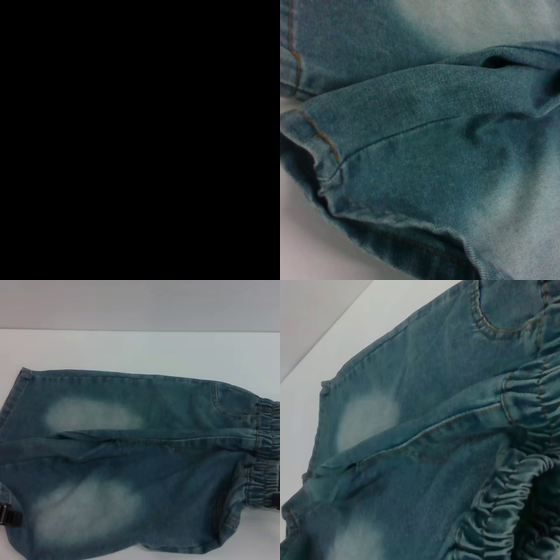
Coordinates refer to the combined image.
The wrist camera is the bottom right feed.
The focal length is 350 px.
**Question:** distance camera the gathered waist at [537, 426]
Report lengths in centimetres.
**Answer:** 22.2 cm

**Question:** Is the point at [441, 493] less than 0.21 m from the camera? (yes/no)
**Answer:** no

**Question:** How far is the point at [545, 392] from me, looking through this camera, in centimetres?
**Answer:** 21.3 cm

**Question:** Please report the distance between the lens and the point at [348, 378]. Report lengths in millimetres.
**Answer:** 544 mm

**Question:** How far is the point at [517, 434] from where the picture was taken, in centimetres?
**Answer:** 24.4 cm

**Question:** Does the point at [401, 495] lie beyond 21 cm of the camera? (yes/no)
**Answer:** yes

